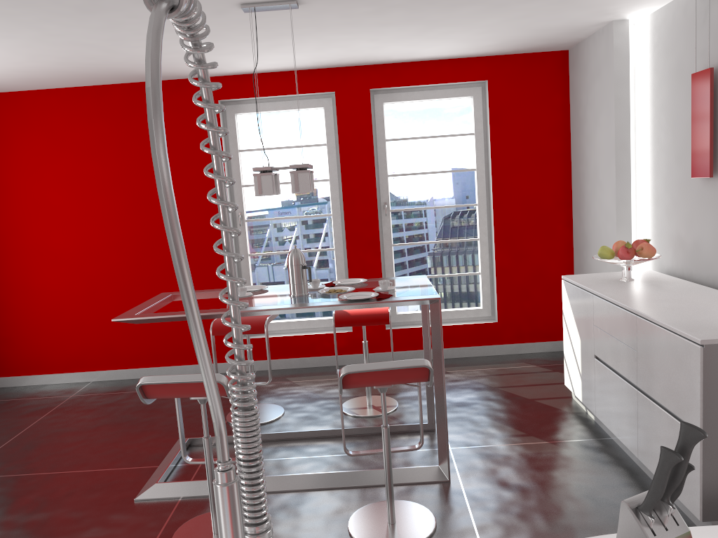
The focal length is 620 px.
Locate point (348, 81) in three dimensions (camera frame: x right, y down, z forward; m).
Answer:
(-0.09, -1.59, 5.29)

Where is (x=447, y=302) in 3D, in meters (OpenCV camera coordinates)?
(0.81, 0.30, 5.66)

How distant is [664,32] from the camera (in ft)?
13.2

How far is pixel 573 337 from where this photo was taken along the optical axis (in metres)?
4.12

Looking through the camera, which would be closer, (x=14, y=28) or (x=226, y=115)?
(x=14, y=28)

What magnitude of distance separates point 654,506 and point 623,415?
262 centimetres

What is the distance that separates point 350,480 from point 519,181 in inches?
123

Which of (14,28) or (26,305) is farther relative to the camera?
(26,305)

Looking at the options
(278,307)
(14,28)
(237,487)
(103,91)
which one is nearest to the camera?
(237,487)

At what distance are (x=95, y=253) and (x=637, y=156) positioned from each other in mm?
4526

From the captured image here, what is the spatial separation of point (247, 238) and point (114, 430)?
1997 mm

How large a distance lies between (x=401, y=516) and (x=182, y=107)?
389 centimetres

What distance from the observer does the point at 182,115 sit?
5.34m

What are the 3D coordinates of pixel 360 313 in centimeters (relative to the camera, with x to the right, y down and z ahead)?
(1, 31, 426)

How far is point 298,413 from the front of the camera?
4.48 metres

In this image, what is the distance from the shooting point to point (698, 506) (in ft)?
8.62

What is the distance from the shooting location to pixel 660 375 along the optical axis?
2889mm

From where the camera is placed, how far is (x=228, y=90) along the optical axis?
5308 millimetres

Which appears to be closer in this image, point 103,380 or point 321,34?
point 321,34

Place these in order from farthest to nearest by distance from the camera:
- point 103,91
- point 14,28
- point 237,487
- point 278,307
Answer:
point 103,91 → point 14,28 → point 278,307 → point 237,487

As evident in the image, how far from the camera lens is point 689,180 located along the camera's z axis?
12.6 ft

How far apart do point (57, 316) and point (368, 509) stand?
3.82 m

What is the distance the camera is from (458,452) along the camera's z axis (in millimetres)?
3653
